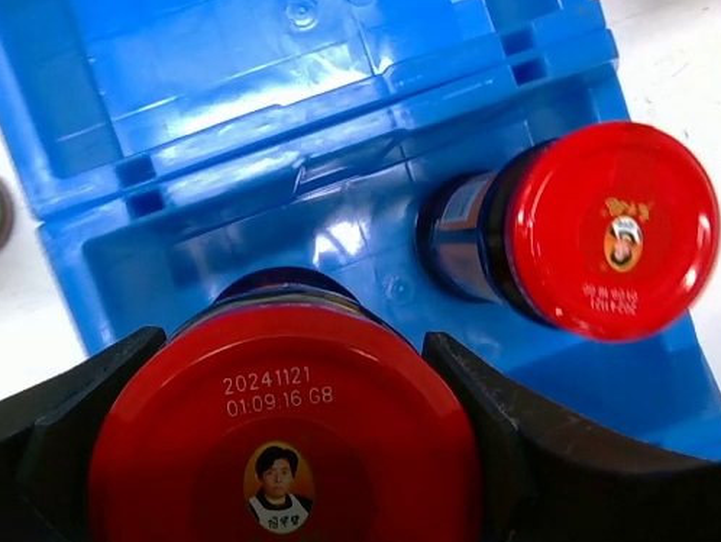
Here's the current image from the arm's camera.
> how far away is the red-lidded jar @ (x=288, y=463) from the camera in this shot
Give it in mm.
approx. 91 mm
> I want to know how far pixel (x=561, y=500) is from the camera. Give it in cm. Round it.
approx. 7 cm
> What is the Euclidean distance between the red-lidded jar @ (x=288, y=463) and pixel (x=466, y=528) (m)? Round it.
approx. 0.03 m
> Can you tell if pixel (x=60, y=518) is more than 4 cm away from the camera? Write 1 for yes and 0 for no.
1
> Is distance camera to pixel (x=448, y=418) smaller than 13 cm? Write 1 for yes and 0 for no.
1
